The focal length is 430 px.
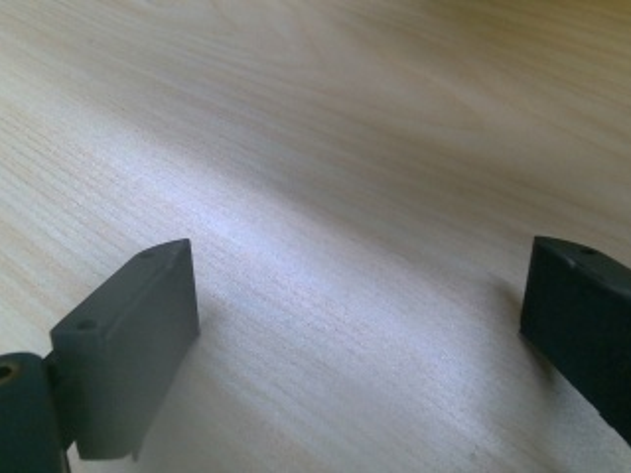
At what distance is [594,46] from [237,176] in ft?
0.435

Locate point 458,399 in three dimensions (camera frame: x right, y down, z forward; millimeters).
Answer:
(32, 36, 94)

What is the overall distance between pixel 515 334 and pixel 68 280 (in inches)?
4.38

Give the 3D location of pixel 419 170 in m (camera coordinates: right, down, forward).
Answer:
(0.030, -0.019, 0.124)

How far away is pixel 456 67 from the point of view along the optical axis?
0.144m

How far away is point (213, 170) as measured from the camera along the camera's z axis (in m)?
0.125

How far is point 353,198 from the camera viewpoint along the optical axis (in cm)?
12.0

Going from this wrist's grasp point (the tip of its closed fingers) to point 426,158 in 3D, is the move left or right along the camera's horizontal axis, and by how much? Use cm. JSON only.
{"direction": "right", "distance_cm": 2.3}

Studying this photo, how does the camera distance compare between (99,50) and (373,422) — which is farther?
(99,50)

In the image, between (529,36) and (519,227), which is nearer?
(519,227)

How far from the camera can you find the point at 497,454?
0.290 ft

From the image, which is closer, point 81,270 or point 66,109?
point 81,270

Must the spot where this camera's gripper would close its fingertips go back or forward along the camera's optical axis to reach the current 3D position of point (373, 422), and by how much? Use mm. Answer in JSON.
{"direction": "back", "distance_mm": 20}

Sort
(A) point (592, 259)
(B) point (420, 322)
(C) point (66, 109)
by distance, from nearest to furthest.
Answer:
(A) point (592, 259)
(B) point (420, 322)
(C) point (66, 109)

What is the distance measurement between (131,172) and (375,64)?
87mm

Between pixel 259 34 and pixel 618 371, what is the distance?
146 mm

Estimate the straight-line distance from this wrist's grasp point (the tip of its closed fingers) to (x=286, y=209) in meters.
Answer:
0.024

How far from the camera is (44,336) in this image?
0.103 m

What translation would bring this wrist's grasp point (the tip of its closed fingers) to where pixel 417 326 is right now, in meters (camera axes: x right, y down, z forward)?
(0.014, 0.015, -0.010)

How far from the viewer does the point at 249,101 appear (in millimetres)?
139

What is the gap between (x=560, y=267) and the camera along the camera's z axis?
0.078 meters

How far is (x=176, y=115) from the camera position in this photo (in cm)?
13.6

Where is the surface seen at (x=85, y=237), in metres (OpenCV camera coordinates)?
(-0.062, 0.000, 0.115)

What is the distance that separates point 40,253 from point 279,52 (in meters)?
0.098

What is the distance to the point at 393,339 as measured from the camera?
0.100 metres

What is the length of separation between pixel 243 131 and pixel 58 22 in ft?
0.302

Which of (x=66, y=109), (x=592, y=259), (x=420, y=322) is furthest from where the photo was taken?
(x=66, y=109)
